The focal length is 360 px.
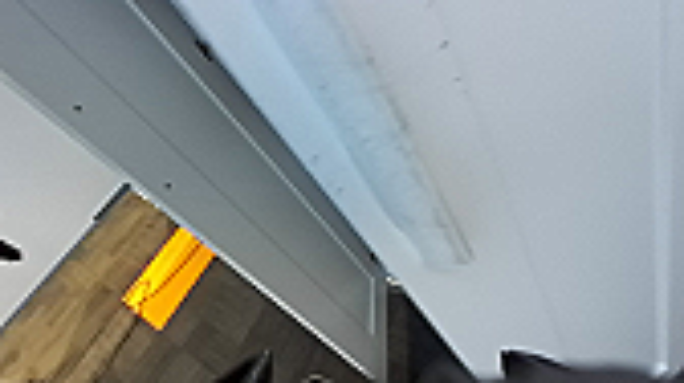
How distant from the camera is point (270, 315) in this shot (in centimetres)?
144.5

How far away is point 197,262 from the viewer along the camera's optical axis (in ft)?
6.490

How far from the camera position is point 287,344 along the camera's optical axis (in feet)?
4.298

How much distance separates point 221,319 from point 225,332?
0.263 feet

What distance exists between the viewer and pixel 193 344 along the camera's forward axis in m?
1.562

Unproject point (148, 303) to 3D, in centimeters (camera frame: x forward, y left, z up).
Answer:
(195.4, 101.3, -59.9)

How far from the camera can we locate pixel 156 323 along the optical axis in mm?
1794

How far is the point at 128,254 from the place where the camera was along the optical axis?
2505mm

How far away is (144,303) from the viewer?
197.4 cm

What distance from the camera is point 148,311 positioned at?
6.229 ft

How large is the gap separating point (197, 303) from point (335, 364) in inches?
35.00

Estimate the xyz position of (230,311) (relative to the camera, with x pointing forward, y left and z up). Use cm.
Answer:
(158.6, 45.7, -52.1)

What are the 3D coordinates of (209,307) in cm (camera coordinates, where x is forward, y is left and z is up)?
(167.4, 57.9, -53.2)

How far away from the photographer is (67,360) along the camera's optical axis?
198.9 centimetres

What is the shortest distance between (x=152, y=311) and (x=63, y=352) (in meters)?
0.734

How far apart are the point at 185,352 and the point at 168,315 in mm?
306
